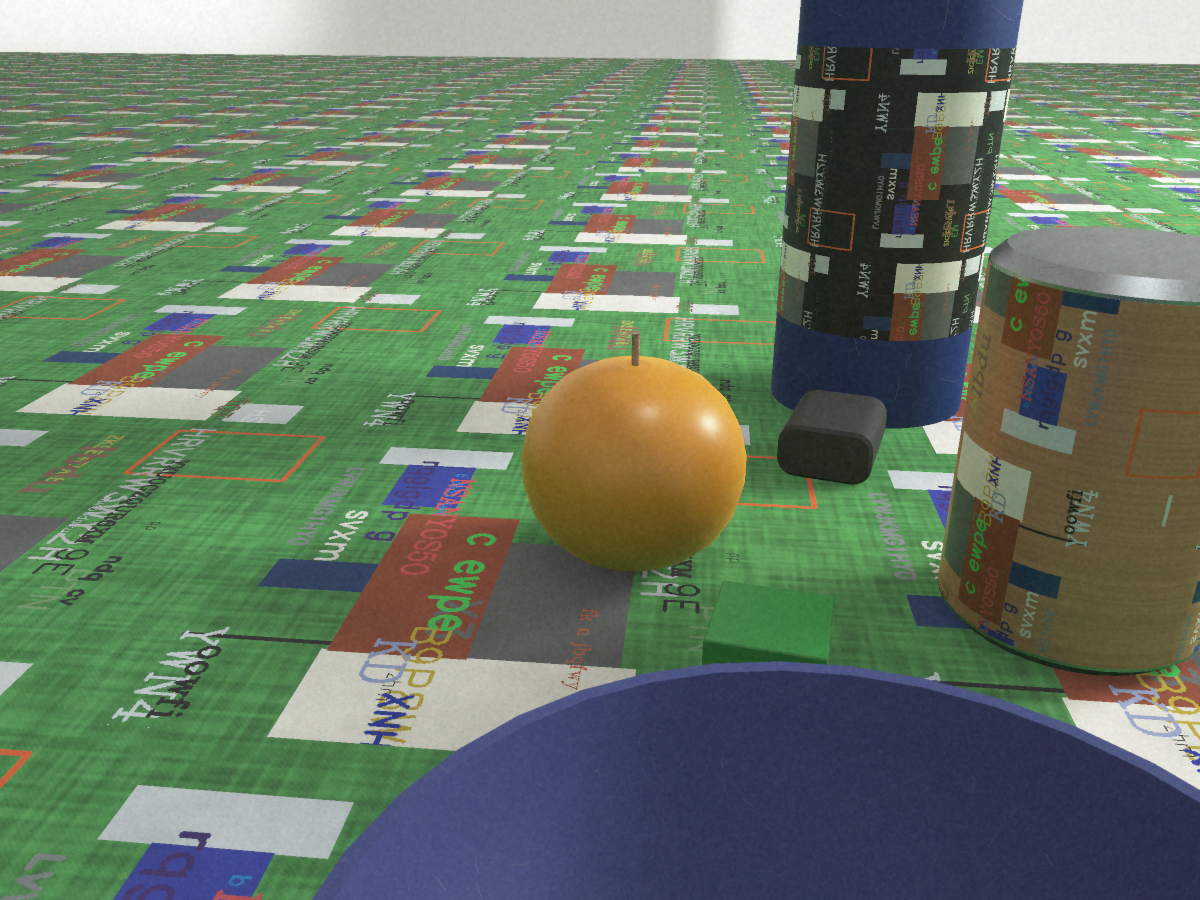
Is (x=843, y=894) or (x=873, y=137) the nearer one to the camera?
(x=843, y=894)

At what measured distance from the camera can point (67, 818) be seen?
22.6cm

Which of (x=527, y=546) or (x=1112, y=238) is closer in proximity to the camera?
(x=1112, y=238)

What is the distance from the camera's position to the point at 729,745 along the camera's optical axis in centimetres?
19.5

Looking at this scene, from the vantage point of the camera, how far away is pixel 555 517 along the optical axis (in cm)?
30.5

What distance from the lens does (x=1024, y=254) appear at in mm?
259

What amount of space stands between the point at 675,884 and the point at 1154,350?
0.16 meters

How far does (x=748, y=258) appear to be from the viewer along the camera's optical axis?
2.477ft

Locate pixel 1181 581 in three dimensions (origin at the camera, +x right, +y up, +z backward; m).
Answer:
(0.151, -0.034, -0.262)

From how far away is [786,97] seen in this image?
7.520 feet

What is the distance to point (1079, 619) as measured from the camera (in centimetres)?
26.8

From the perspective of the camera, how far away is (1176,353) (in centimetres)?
23.7

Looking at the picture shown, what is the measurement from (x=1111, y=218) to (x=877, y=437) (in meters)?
0.67

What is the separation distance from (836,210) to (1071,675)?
0.706 feet

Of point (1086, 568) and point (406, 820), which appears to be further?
point (1086, 568)

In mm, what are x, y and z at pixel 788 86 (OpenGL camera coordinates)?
(497, 959, -2662)

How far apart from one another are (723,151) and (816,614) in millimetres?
1198
